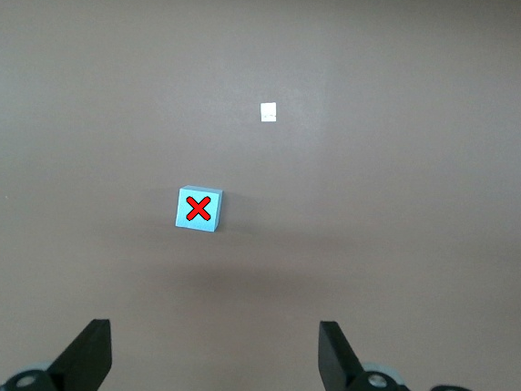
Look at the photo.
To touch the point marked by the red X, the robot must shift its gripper 5.1 cm to the left, 0.9 cm up and 37.4 cm forward.
